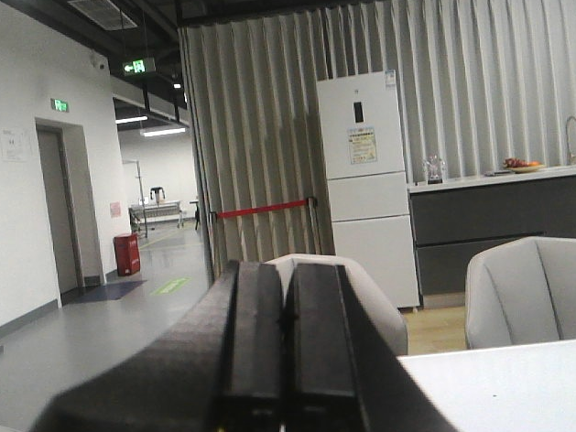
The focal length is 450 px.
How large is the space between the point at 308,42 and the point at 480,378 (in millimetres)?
3530

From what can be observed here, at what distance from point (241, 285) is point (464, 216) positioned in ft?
11.474

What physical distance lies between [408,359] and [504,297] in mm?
336

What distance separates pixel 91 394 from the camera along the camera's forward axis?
0.067 meters

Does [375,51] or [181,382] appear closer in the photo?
[181,382]

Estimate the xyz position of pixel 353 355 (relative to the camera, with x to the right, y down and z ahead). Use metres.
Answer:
(0.012, 0.025, 0.081)

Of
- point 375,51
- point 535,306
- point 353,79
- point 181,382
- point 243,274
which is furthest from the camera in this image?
point 375,51

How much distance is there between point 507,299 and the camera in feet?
3.597

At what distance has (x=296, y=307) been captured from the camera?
9.5 cm

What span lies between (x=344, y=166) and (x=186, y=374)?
3.242 meters

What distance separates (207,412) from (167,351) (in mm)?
15

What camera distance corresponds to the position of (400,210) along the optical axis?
129.10 inches

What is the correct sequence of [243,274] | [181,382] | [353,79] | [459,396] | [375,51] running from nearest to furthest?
[181,382]
[243,274]
[459,396]
[353,79]
[375,51]

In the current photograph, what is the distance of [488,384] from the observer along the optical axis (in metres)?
0.792

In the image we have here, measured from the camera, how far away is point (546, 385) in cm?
76.5

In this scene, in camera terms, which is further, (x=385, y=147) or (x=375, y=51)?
(x=375, y=51)

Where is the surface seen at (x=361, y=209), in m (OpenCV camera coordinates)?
(0.538, -0.051, 3.299)

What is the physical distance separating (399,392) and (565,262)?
1.232 meters

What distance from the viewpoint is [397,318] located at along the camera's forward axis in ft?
3.702

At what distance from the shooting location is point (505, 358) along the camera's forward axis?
0.880 meters

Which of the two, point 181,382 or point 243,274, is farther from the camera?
point 243,274

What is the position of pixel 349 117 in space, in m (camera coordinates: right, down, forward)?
(0.443, -0.710, 3.212)

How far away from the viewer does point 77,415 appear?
0.064 m
